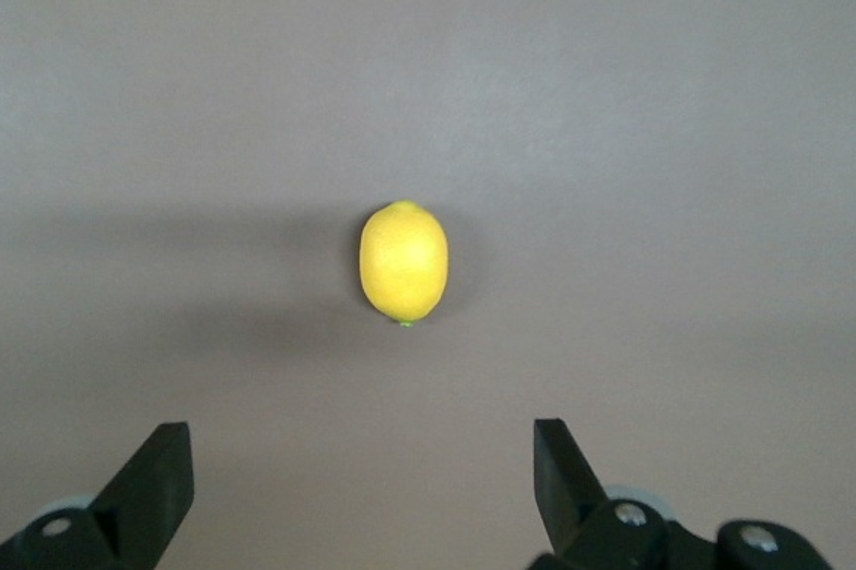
Q: Check the wrist cam and decide if the hand goes up or down to aim at the lemon.
A: up
B: down
A: A
Q: How far must the jaws travel forward to reach the level of the lemon?
A: 8.4 in
B: 45.1 in
C: 25.7 in
D: 14.7 in
A: A
Q: Is the lemon rightward of where the gripper currently is?
A: No
B: Yes
A: B
